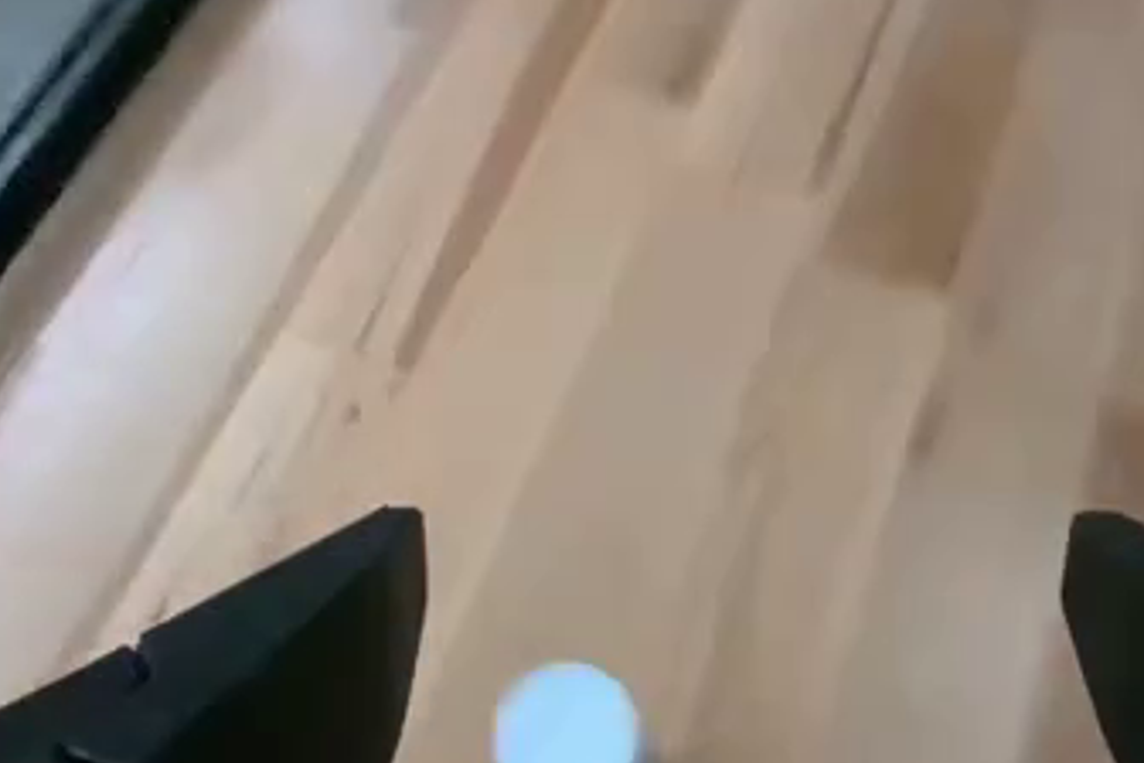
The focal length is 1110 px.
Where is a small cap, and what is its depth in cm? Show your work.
Position in the image: (566, 717)
Edges: (495, 740), (638, 740)
Size in the image = 638 − 495 = 143 px
Physical size ≈ 2.7 cm
Depth = focal length × physical size ÷ size in the image = 1110 × 2.7 ÷ 143 = 21.0 cm
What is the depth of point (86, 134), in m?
0.37
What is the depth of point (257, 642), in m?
0.07
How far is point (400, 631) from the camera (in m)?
0.10
